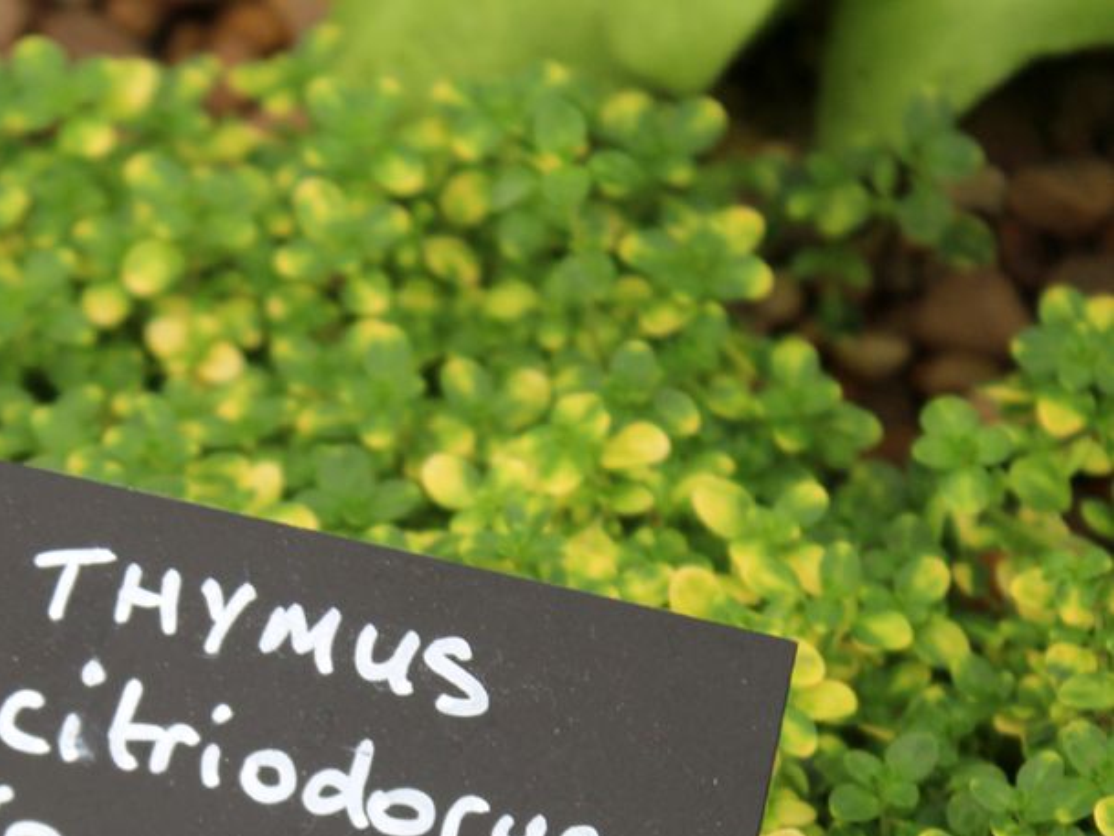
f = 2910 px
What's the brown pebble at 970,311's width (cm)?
Around 1.1 centimetres
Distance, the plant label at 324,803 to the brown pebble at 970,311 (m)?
Around 0.148 metres
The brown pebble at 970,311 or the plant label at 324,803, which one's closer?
The plant label
